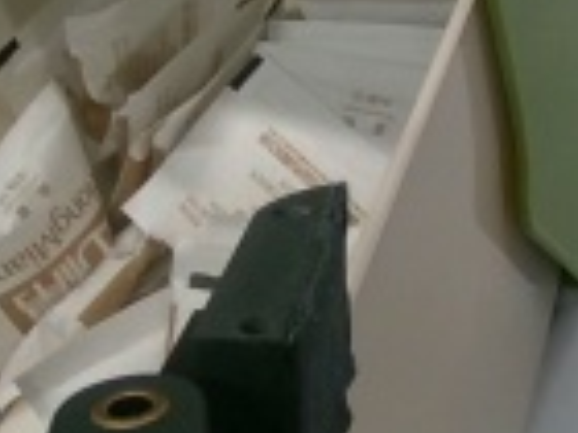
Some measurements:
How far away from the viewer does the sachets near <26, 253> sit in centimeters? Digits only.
22.2

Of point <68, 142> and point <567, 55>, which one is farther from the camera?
point <68, 142>

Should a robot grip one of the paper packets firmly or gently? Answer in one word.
Gently

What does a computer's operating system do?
It manages the computer's hardware and lets other programs run on it.

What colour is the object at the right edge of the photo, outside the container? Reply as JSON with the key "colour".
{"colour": "green"}

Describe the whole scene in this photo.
A dark gripper finger reaches over an open, pale container filled with a jumble of paper packets. Many of the packets are white with brown printing. The picture is rather blurry, and part of another object shows at the right edge.

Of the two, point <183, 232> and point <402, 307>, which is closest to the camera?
point <402, 307>

